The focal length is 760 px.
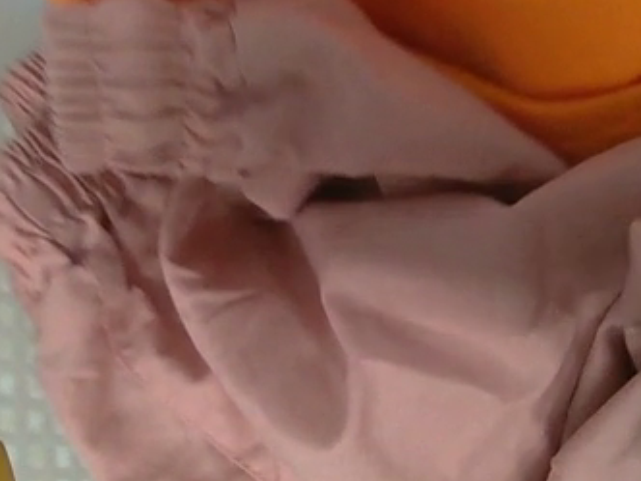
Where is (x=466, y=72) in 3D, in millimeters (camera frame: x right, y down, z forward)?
(35, -40, 179)

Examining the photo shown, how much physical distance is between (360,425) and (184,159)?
0.242 ft

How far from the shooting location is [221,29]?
15.7cm

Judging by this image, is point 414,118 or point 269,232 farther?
point 269,232

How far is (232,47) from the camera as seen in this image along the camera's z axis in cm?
15.9

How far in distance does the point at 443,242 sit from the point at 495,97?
0.036 meters

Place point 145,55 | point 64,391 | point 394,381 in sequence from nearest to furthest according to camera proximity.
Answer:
1. point 145,55
2. point 394,381
3. point 64,391

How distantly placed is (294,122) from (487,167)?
1.78 inches

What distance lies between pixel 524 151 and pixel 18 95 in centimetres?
15.8

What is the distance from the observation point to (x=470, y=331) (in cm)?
17.4

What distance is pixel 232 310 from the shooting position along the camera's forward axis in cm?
20.0

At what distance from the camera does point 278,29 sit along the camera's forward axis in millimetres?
158

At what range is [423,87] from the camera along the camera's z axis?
6.54 inches

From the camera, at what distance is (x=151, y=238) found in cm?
22.7

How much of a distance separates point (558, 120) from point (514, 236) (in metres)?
0.030

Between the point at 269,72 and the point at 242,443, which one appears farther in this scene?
the point at 242,443

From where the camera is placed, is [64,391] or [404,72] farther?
[64,391]

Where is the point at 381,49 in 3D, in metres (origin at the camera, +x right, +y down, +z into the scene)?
(0.014, -0.043, 0.166)

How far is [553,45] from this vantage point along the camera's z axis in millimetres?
171

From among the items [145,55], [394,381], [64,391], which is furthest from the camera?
[64,391]

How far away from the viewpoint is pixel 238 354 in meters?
0.194

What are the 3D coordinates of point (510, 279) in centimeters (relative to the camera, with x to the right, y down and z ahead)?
(4.2, 0.8, 16.9)
